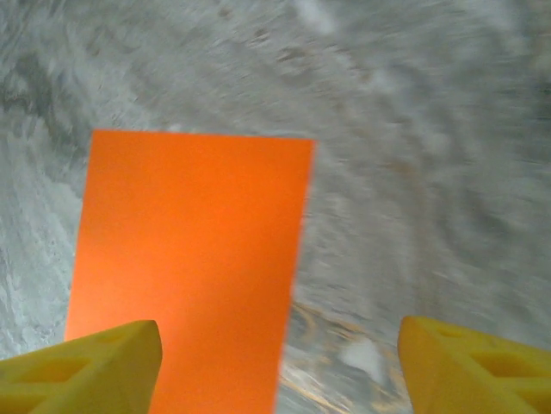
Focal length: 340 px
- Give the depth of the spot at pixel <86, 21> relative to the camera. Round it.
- approximately 29 cm
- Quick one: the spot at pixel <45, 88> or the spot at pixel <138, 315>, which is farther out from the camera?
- the spot at pixel <45, 88>
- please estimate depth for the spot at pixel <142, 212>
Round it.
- approximately 24 cm
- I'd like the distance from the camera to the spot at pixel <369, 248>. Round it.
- approximately 16 cm
